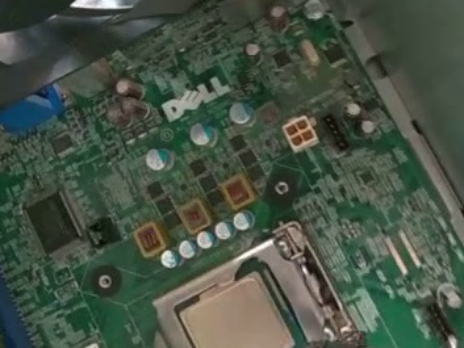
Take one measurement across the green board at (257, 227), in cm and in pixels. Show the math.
Actual size ≈ 15.9 cm
Endpoints: (36, 345), (409, 147)
Apparent size = √((409 − 36)² + (345 − 147)²) = 422 px
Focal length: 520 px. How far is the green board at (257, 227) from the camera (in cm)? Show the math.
Distance from the camera = focal length × actual size / apparent size = 520 × 15.9 / 422 = 19.6 cm
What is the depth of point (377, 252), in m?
0.194
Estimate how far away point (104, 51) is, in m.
0.153
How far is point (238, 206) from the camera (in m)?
0.189
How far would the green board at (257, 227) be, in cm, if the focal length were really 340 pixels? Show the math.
Distance from the camera = focal length × actual size / apparent size = 340 × 15.9 / 422 = 12.8 cm
